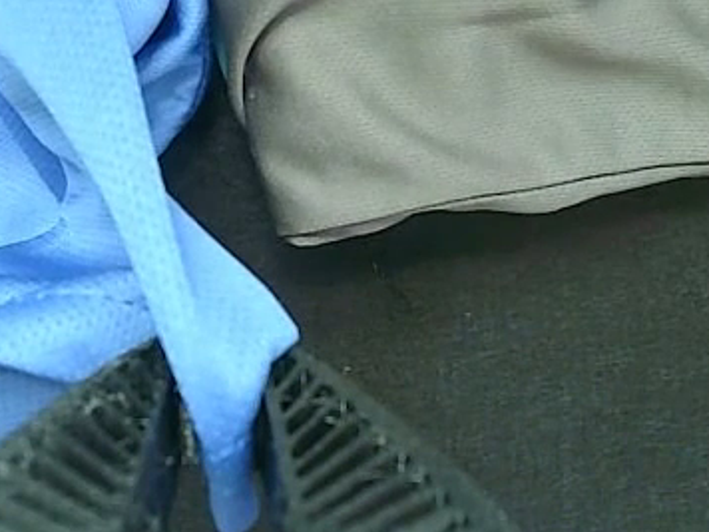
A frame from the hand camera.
camera-to-surface at x=674, y=42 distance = 20.3 cm
the surface at x=650, y=505 z-depth = 27.8 cm
depth at the surface at x=166, y=242 = 12.3 cm
closer: the surface at x=351, y=523 or the surface at x=164, y=156 = the surface at x=351, y=523
camera depth of the surface at x=538, y=529 = 27.7 cm
the surface at x=552, y=341 camera depth = 26.1 cm
